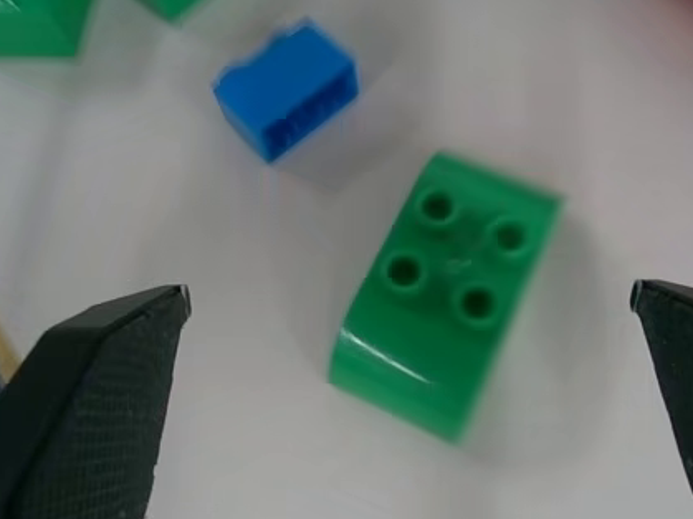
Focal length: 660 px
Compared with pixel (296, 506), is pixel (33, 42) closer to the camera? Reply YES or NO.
NO
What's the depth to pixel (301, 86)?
16.3 centimetres
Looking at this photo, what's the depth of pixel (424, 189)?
14.7 centimetres
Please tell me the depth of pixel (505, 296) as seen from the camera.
13.4 centimetres
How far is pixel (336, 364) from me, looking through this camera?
14.2 centimetres
